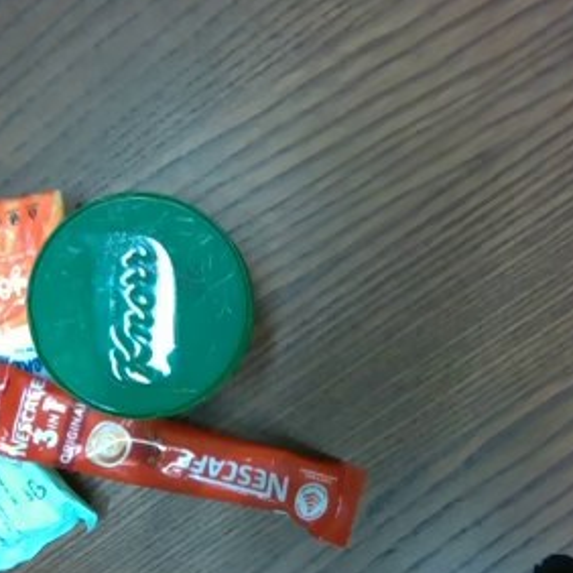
Question: 3 centimetres wide hole, the green lid pass or not
Answer yes or no.
Answer: No

